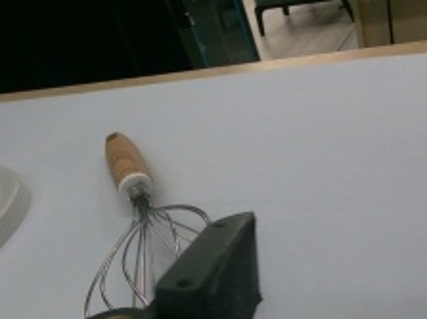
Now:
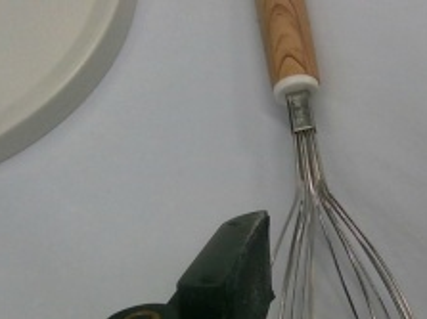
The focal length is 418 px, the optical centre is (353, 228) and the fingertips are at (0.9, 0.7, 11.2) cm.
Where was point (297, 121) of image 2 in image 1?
[134, 195]
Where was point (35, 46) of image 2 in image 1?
out of view
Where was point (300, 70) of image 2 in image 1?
[133, 172]
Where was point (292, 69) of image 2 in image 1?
[127, 173]
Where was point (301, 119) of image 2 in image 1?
[137, 193]
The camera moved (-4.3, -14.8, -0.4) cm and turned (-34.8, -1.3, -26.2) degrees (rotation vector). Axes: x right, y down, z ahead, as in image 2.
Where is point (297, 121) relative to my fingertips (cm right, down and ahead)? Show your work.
Same point in image 1: (134, 195)
Lens distortion: small
Corrected for the turn = (134, 195) rotated by (34.8, 1.3, 26.2) degrees = (187, -249)
Parallax in y = -249 − 121 = -370 px
Pixels from centre = -249 − 228 = -477 px
Depth = (focal length × move down − pixels from centre × move ahead) ÷ parallax = (418 × (-14.8) − (-477) × (-0.4)) ÷ (-370) = (-6186.4 − 190.8) ÷ (-370) = -6377.2 ÷ (-370) = 17.2 cm
Right of the camera = (x − centre x) × depth ÷ focal length = (297 − 353) × 17.2 ÷ 418 = -2.3 cm
Down from the camera = (y − centre y) × depth ÷ focal length = (121 − 228) × 17.2 ÷ 418 = -4.4 cm
From the fingertips = (right, down, depth) − fingertips = (-2.3, -4.4, 17.2) − (0.9, 0.7, 11.2) = (-3.2, -5.1, 6.0) cm
Would closing now pinch that exact spot? no
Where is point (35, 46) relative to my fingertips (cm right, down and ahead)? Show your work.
Same point in image 1: out of view, so can't triangulate
Depth by eye ≈ 18.9 cm
Right of the camera ≈ -14.6 cm
Down from the camera ≈ -8.4 cm
From the fingertips = (right, down, depth) − fingertips = (-14.6, -8.4, 18.9) − (0.9, 0.7, 11.2) = (-15.5, -9.1, 7.7) cm
Would closing now pinch that exact spot? no
